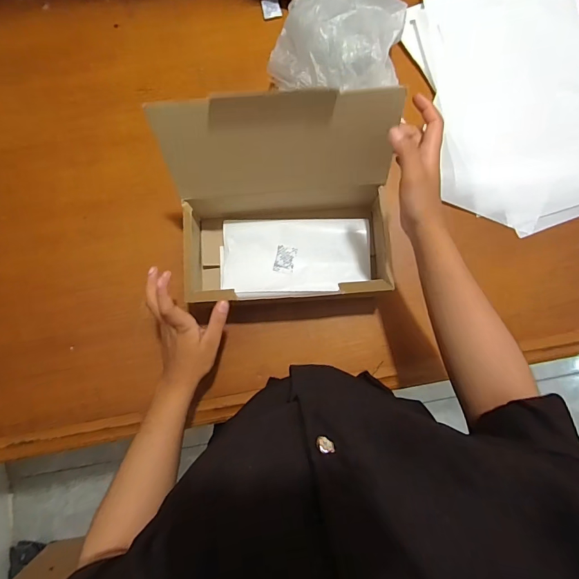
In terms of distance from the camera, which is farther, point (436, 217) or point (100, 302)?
point (100, 302)

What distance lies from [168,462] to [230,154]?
35.4 cm

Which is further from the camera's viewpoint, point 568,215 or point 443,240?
point 568,215

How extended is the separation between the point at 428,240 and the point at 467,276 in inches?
2.07

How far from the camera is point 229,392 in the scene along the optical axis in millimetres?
569

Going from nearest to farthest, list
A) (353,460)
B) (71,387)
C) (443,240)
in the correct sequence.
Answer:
(353,460) → (443,240) → (71,387)

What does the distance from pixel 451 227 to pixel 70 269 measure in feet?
1.95

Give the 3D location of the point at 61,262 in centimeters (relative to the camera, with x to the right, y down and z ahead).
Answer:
(-35.0, -4.2, 59.3)

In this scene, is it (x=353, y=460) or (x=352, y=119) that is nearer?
(x=353, y=460)

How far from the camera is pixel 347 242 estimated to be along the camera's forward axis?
0.56 meters

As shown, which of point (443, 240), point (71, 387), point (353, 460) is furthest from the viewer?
point (71, 387)

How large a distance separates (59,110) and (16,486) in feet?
4.01

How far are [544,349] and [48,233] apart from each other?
782 millimetres

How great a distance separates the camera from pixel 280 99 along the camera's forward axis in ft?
1.29

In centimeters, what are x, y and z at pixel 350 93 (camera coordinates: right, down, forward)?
(6.1, -19.4, 38.2)

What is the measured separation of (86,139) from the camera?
24.69 inches

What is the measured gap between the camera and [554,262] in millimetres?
582

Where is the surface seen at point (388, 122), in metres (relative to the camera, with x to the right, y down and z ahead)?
(0.106, -0.178, 0.412)

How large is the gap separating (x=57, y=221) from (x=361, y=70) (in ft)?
1.66

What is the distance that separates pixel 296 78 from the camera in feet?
1.76

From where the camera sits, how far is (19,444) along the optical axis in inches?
22.26

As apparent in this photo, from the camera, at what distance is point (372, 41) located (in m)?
0.50

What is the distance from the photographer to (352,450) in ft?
0.89
